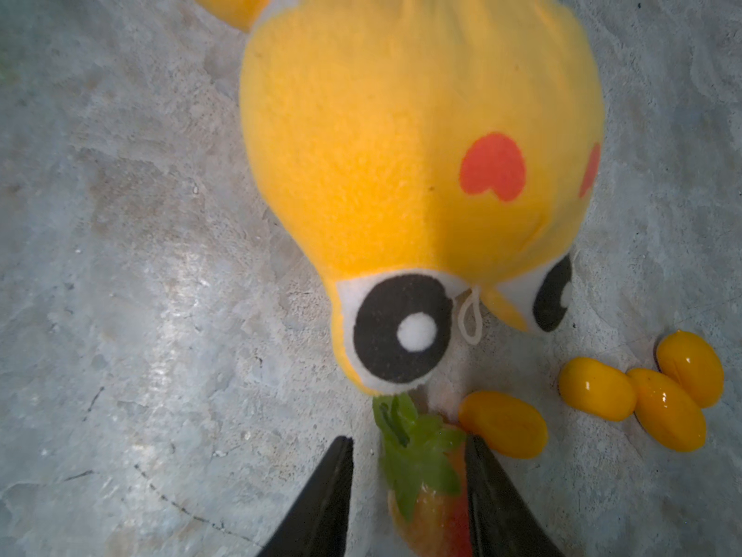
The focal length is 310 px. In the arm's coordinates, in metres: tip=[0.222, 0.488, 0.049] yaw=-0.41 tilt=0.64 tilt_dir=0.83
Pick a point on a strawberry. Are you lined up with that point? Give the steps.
Strawberry: pixel (423, 445)
Going straight down, the gripper lands at: (389, 430)
Gap right in the image ~ 0.012 m
Gap up in the image ~ -0.005 m
Image right, in the arm's axes = (cos(yaw), sin(yaw)) = (cos(-0.41), sin(-0.41)) = (0.917, -0.399)
Image up, in the arm's axes = (-sin(yaw), cos(yaw)) = (0.399, 0.917)
Move = gap right * image right + gap up * image up = 0.012 * (0.917, -0.399) + (-0.005) * (0.399, 0.917) = (0.009, -0.009) m
Target = tip + move = (0.222, 0.488) + (0.009, -0.009) = (0.231, 0.479) m
Length of the move = sqrt(0.009**2 + (-0.009)**2) = 0.013 m
Lined up (within 0.02 m)? 0.013 < 0.02, so yes
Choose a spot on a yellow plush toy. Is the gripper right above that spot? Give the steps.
Yellow plush toy: pixel (423, 113)
Going straight down, the gripper lands at: (389, 430)
Gap right in the image ~ -0.004 m
Gap up in the image ~ 0.077 m
Image right, in the arm's axes = (cos(yaw), sin(yaw)) = (cos(-0.41), sin(-0.41)) = (0.917, -0.399)
Image up, in the arm's axes = (-sin(yaw), cos(yaw)) = (0.399, 0.917)
Move = gap right * image right + gap up * image up = -0.004 * (0.917, -0.399) + 0.077 * (0.399, 0.917) = (0.027, 0.072) m
Target = tip + move = (0.222, 0.488) + (0.027, 0.072) = (0.249, 0.560) m
Length of the move = sqrt(0.027**2 + 0.072**2) = 0.077 m
Lined up (within 0.02 m)? 0.077 >= 0.02, so no
